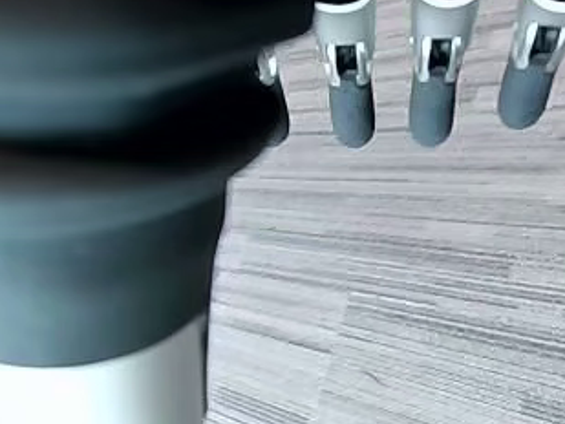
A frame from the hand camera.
The estimated depth of the point at (306, 421) from the camera is 31.8 inches.
In terms of distance to the camera, between the point at (361, 125) and the point at (339, 296) the larger belongs to the point at (339, 296).
The distance between the lens and the point at (474, 240) is 29.5 inches.
The image puts the point at (454, 4) at a depth of 5.2 inches.
